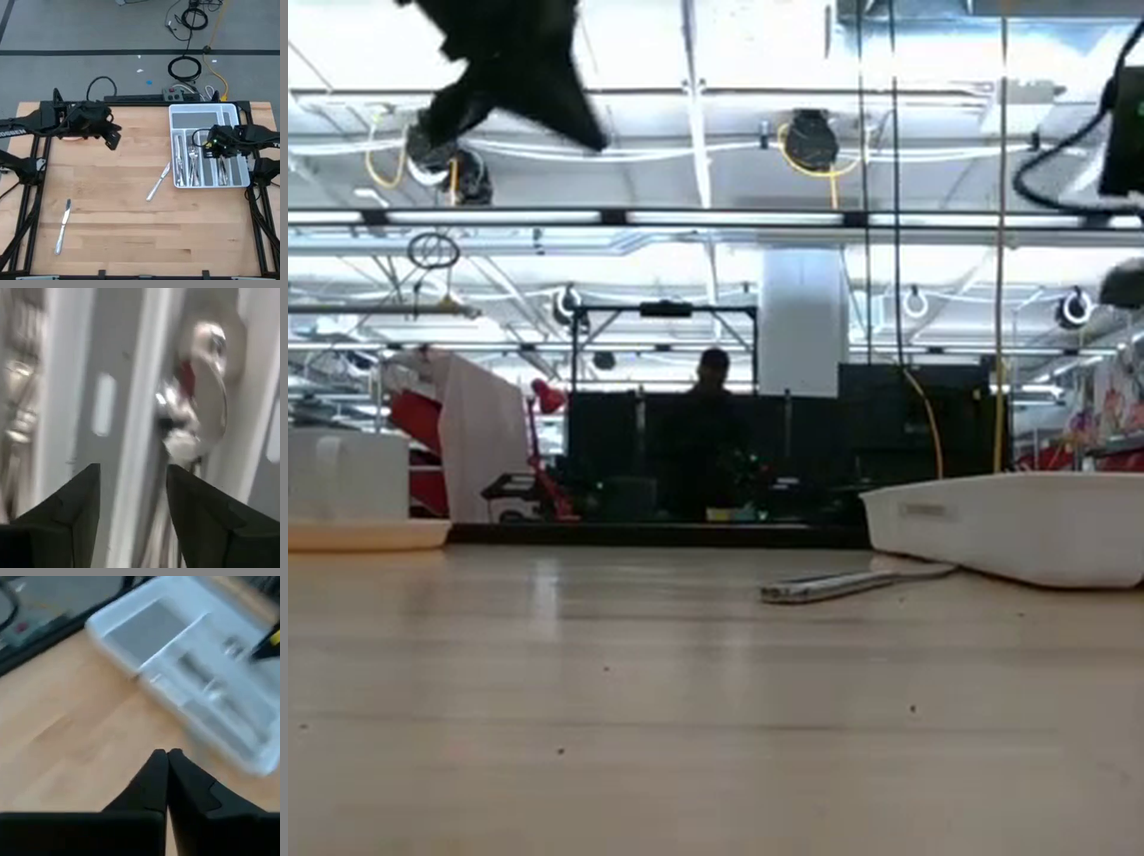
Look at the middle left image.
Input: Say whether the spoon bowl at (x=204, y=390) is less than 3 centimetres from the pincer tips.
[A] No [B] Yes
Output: [A] No
